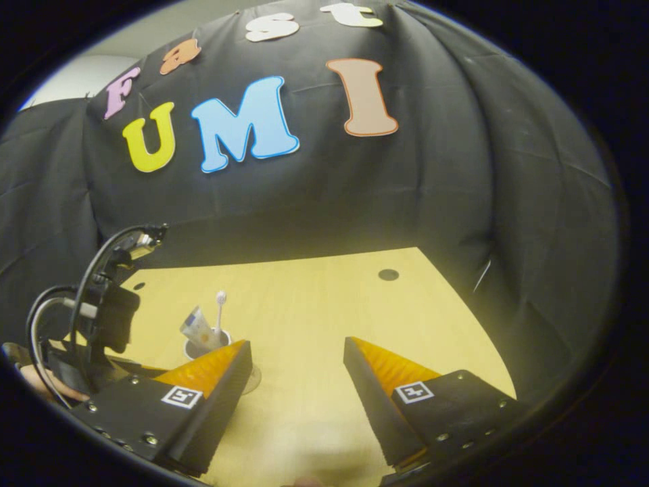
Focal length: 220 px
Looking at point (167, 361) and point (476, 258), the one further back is point (476, 258).
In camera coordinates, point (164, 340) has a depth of 33.4 centimetres.
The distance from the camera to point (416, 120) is 48.3 centimetres.
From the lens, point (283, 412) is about 21.1 centimetres away.
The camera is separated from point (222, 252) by 73.8 centimetres.
